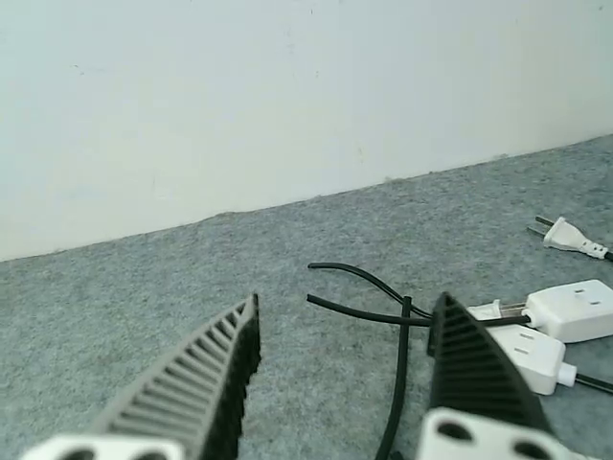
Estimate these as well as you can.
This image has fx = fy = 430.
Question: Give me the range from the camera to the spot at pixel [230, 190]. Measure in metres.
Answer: About 0.455 metres.

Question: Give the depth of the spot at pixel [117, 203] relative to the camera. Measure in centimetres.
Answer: About 45.7 centimetres.

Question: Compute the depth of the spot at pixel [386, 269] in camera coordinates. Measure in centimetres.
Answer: About 34.3 centimetres.

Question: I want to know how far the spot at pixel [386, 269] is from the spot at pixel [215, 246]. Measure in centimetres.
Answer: About 17.5 centimetres.

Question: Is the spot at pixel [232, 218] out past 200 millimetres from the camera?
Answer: Yes.

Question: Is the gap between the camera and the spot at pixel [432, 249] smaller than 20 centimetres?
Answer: No.

